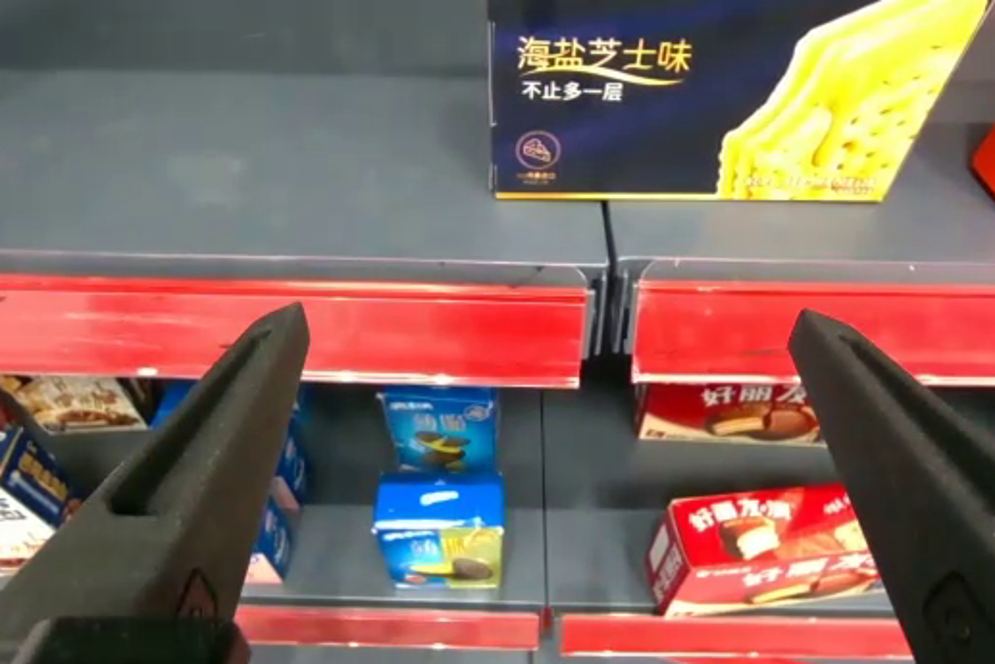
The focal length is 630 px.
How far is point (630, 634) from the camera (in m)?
0.544
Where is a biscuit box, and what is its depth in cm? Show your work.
Location: (724, 97)
Opposite edges: (489, 101), (936, 101)
Apparent span = 936 - 489 = 447 px
True span: about 15.2 cm
Distance from the camera = focal length * true span / apparent span = 630 * 15.2 / 447 = 21.4 cm
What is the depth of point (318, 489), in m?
0.585
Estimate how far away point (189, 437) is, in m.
0.086
